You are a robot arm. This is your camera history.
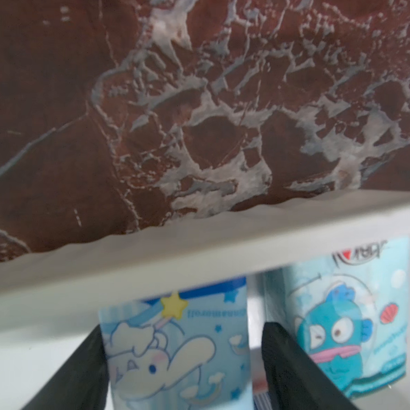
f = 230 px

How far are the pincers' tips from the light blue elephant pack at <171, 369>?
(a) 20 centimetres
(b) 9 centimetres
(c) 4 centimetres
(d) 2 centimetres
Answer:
d
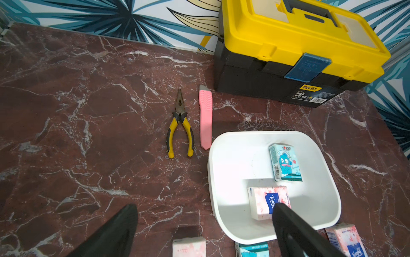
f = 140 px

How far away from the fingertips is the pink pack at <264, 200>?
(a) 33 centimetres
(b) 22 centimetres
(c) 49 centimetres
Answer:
b
